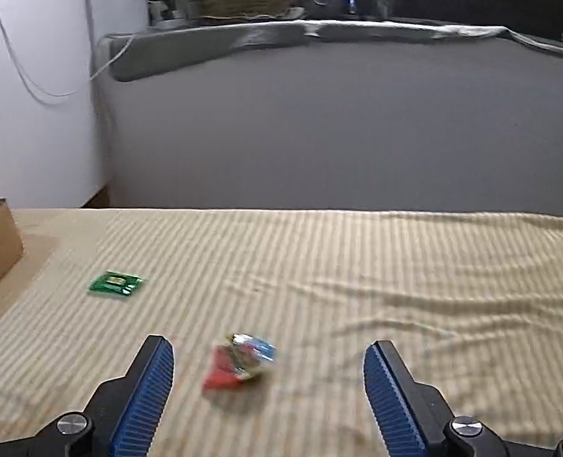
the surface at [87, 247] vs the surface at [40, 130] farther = the surface at [40, 130]
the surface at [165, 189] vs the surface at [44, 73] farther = the surface at [165, 189]
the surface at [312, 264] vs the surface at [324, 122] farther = the surface at [324, 122]
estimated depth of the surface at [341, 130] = 786 millimetres
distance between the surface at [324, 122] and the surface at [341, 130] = 37 millimetres
